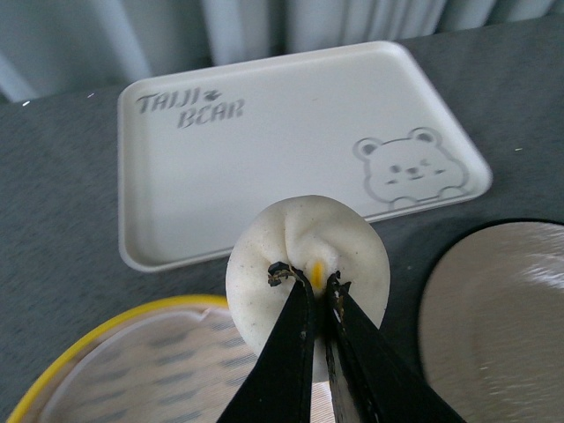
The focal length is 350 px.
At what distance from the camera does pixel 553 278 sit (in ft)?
0.960

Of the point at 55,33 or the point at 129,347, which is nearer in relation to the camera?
the point at 129,347

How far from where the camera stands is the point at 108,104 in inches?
17.88

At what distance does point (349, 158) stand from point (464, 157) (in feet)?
0.419

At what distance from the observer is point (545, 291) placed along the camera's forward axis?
291 mm

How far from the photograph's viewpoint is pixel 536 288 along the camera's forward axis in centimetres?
29.2

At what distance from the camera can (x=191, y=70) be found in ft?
1.656

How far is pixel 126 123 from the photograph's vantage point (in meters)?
0.423

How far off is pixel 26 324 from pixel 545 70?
2.201 feet

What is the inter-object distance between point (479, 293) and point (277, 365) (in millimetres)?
276

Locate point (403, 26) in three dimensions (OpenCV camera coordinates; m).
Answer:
(0.175, -0.275, 0.504)

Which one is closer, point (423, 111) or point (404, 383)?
point (404, 383)

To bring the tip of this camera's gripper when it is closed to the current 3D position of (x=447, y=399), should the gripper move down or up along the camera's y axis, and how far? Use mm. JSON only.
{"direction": "down", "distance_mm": 103}

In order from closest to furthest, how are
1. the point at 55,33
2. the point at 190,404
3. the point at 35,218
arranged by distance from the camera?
the point at 190,404 < the point at 35,218 < the point at 55,33

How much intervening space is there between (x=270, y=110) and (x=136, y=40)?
0.610 feet

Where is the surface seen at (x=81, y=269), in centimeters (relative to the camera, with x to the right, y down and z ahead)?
(-18.8, 4.9, 32.7)

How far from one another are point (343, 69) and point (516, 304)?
35.8cm

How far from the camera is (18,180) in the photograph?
386 mm

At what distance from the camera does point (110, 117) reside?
441 millimetres

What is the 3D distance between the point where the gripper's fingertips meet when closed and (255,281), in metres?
0.017

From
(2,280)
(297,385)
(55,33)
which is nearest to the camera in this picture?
(297,385)

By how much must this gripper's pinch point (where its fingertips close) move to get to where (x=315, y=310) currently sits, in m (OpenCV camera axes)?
(-0.001, 0.001, -0.019)

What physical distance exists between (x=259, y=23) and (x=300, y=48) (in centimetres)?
7.4

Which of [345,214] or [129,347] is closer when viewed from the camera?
[345,214]

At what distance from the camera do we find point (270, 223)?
0.111 metres

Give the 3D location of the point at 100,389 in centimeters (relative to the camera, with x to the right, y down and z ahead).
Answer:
(-12.7, 12.1, 24.4)

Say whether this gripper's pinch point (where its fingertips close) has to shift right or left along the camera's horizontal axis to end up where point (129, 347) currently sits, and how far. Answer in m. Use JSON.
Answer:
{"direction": "left", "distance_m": 0.120}
